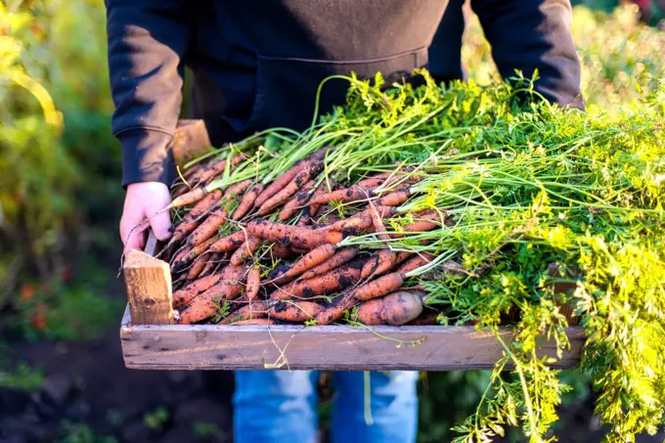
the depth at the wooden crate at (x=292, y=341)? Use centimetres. approximately 109.1 centimetres
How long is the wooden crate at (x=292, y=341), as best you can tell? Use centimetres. approximately 54.8 centimetres
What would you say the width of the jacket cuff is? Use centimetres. approximately 8.6 centimetres
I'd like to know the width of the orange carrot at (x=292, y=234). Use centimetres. approximately 2.7 centimetres
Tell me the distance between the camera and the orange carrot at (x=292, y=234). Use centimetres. approximately 117.0 centimetres
